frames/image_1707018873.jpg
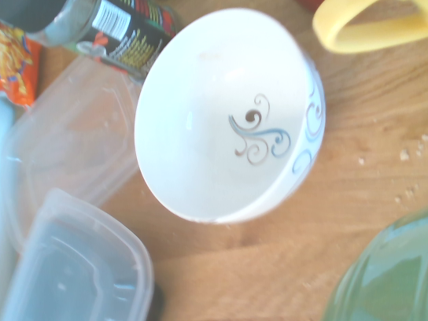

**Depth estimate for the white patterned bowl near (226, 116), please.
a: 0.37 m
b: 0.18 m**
a

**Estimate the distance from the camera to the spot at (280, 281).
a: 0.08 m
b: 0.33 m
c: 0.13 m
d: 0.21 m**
b

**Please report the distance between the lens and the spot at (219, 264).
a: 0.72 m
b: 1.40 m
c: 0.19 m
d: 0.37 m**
d

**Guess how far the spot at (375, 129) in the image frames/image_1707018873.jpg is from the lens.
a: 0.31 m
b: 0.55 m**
a

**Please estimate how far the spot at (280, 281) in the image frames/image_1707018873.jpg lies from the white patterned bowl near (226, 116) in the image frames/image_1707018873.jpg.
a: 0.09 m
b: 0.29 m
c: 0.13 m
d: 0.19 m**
c

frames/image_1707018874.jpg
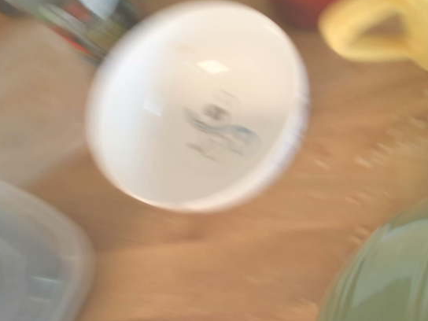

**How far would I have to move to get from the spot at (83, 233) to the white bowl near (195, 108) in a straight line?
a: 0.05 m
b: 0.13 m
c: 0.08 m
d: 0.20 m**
b

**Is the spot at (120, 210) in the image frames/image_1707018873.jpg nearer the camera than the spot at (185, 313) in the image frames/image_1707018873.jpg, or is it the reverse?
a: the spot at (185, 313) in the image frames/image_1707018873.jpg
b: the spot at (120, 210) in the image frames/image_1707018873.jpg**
a

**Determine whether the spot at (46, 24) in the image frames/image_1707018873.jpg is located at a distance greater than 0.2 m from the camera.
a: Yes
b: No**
a

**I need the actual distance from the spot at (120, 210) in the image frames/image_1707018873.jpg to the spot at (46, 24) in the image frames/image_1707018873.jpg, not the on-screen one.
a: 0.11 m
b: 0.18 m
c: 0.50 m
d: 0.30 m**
b

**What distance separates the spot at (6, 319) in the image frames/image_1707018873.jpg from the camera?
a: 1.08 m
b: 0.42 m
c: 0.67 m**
b

